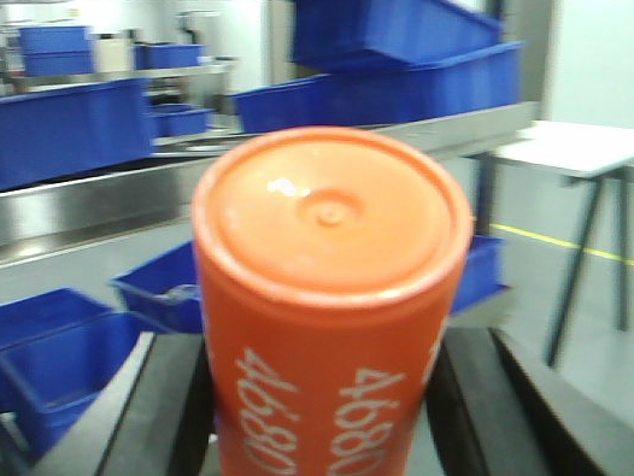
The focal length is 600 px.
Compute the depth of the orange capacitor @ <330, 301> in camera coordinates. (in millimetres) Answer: Roughly 81 millimetres.
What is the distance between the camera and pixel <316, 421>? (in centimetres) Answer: Its depth is about 9.6 centimetres.
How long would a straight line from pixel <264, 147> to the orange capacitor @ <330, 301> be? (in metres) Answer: Estimated: 0.037 metres.
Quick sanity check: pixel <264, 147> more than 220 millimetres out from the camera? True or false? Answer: False
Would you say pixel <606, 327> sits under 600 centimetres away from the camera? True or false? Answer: True
